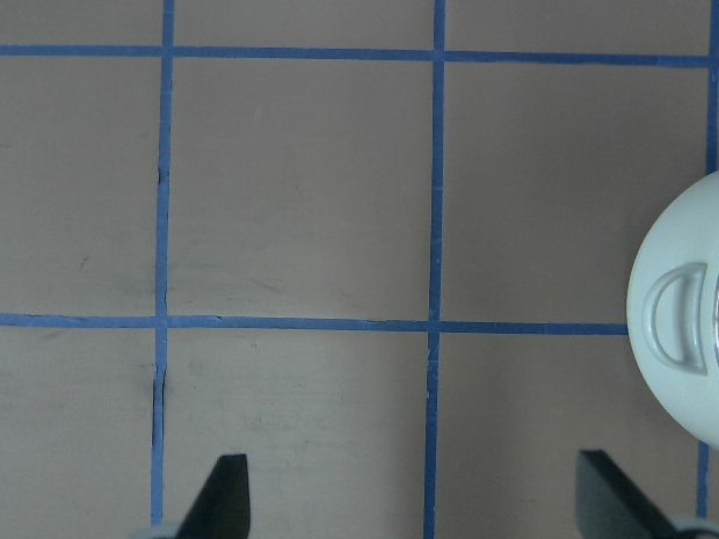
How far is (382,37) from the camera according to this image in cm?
47.1

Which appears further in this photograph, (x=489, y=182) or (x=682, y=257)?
(x=489, y=182)

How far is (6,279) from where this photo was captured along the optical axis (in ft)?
1.56

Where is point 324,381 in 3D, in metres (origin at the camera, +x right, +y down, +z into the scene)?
(-0.031, 0.099, 0.471)

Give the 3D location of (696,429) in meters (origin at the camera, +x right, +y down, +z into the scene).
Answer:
(0.253, 0.120, 0.397)

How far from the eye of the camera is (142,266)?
475 millimetres

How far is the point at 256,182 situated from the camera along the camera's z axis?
473mm

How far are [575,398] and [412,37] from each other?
348mm

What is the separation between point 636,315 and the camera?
16.42 inches

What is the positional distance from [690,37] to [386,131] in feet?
0.92

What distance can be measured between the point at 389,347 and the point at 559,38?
31.0 cm

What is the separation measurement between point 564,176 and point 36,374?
0.50m

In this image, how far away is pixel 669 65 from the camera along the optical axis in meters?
0.47

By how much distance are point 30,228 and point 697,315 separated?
53.1cm

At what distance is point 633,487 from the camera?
122mm

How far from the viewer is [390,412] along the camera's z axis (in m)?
0.47

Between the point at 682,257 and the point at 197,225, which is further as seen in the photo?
the point at 197,225

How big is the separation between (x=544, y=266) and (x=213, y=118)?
1.042 feet

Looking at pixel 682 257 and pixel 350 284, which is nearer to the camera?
pixel 682 257

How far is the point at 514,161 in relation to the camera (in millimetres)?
469

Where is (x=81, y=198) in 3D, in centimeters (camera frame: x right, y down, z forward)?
(-24.5, -6.2, 47.6)
